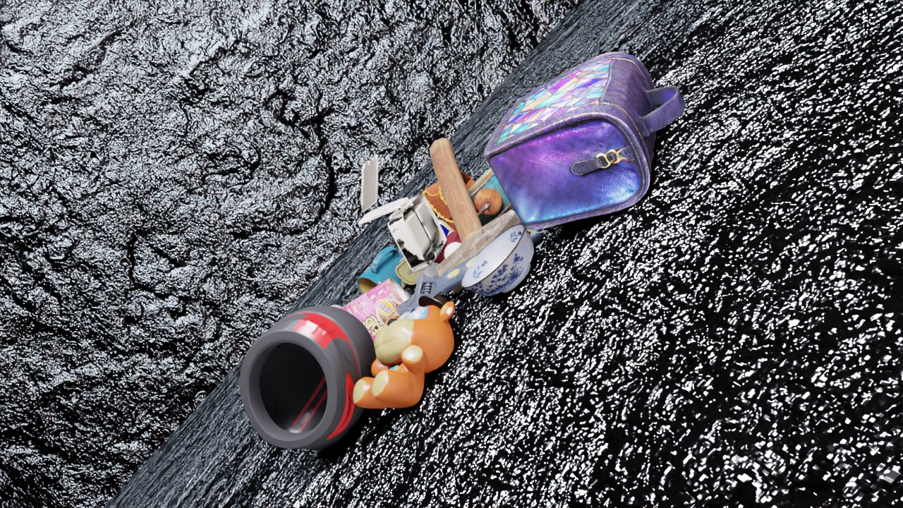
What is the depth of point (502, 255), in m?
0.812
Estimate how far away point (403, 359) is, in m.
0.764
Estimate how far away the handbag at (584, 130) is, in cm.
78.9
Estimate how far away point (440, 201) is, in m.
1.245
